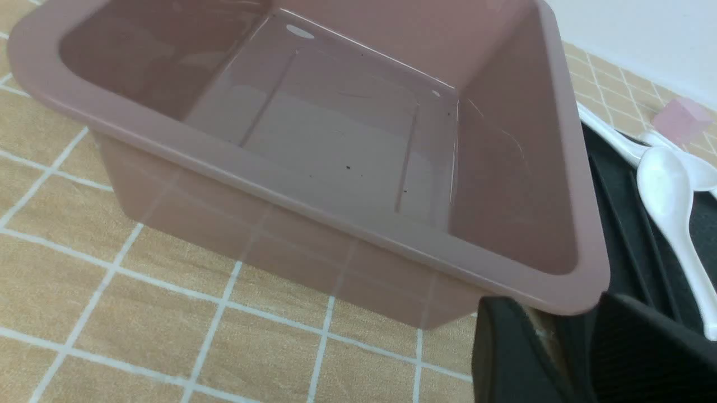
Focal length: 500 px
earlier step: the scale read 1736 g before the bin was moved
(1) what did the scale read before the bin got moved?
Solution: 1736 g
(2) What's the camera depth reading for point (572, 266) (metres)? Roughly is fine.
Solution: About 0.19 meters.
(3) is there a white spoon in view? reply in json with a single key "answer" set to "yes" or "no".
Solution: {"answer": "yes"}
(4) What's the 3D distance point (572, 266) to the box seen at (336, 224) (metres)? Roughly is fine.
Solution: About 0.09 meters.
(5) Between point (664, 121) and point (371, 18), which is nearer the lens?
Solution: Point (371, 18).
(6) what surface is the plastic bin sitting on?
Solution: a tan surface with a white grid
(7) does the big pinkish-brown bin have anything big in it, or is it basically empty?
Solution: it's basically empty, apart from a few tiny specks.
(8) What's the camera's distance to the box seen at (336, 224) (metres)? Roughly is fine.
Solution: About 0.16 meters.
